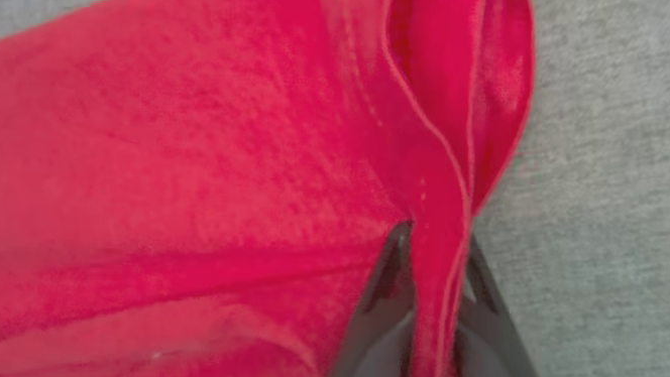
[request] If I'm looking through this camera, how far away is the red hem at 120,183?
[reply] 12.3 centimetres
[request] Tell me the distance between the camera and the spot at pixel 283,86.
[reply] 10.8 centimetres
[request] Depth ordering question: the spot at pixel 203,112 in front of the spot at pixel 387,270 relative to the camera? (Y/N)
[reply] N
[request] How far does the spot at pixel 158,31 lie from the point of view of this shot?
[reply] 11.8 centimetres
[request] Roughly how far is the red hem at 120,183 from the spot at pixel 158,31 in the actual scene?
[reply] 3.6 centimetres
